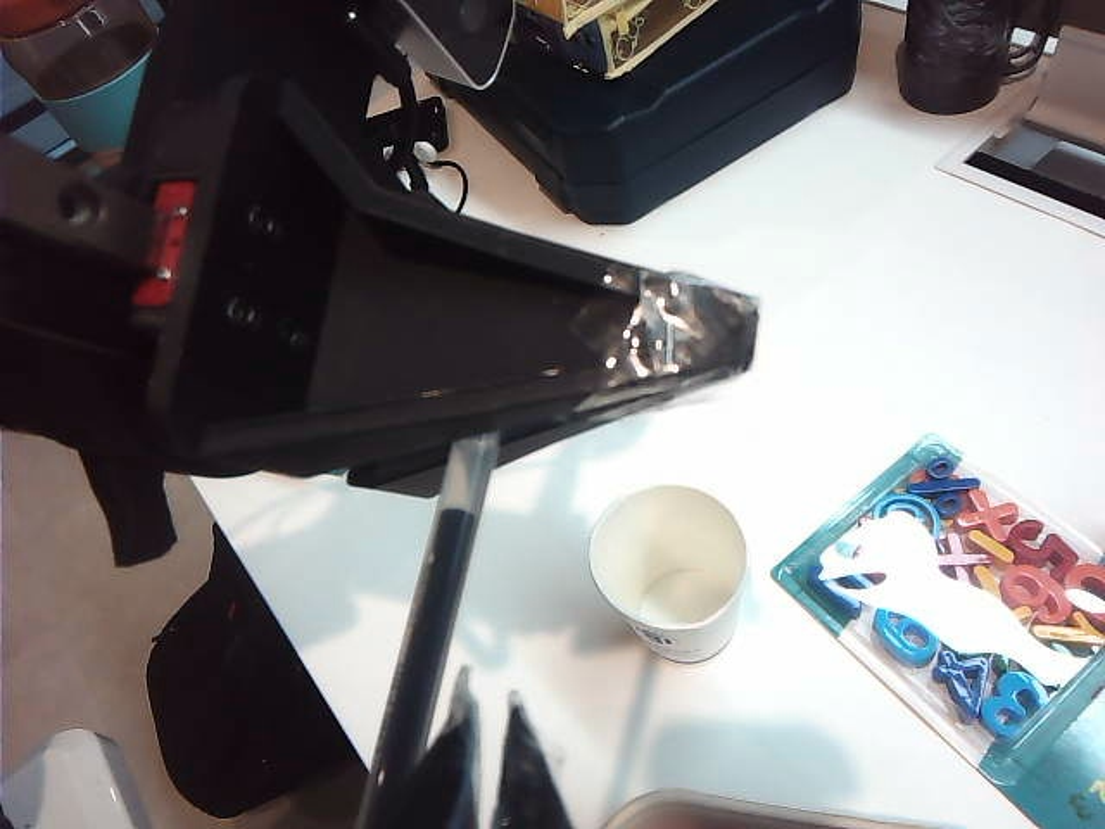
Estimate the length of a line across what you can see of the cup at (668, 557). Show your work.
Actual size ≈ 7.6 cm
Edges: (616, 505), (731, 620)
Size in the image = √((731 − 616)² + (620 − 505)²) = 163 px
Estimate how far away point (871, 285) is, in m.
0.531
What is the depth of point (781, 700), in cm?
39.3
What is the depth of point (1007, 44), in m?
0.579
